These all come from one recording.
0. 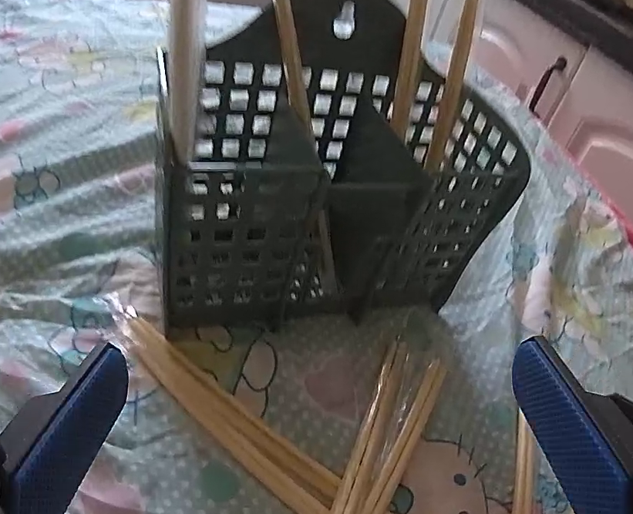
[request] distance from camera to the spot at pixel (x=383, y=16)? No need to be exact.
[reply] Roughly 0.21 metres.
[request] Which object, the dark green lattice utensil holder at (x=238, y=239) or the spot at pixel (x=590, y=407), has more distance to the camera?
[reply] The dark green lattice utensil holder at (x=238, y=239).
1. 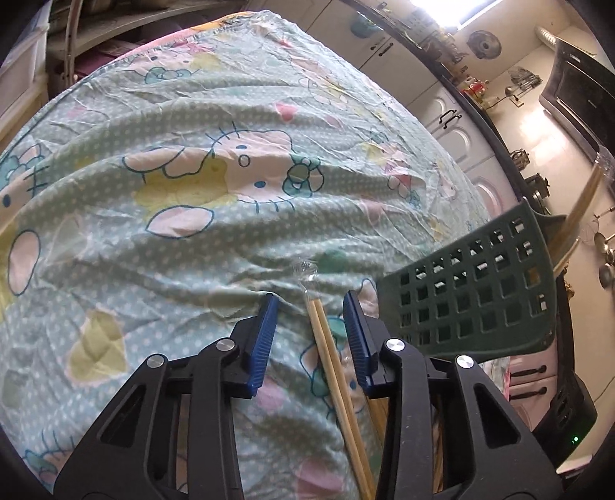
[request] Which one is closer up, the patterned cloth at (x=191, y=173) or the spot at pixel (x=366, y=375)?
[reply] The spot at pixel (x=366, y=375).
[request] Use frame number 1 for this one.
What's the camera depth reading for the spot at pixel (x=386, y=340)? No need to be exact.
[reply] Roughly 0.08 metres.
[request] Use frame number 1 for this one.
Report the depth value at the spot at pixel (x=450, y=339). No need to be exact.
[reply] Roughly 0.10 metres.
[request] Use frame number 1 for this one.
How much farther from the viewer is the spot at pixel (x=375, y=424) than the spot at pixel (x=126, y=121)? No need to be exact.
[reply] Roughly 0.02 metres.
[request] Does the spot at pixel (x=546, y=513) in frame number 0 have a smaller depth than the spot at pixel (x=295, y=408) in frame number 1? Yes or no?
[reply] No.
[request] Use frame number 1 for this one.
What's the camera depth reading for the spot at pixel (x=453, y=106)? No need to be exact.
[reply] Roughly 0.91 metres.
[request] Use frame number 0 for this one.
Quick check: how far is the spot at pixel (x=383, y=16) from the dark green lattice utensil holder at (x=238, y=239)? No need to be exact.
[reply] Roughly 0.13 metres.
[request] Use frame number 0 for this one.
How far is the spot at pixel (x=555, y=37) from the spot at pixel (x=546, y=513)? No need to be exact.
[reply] Roughly 0.69 metres.
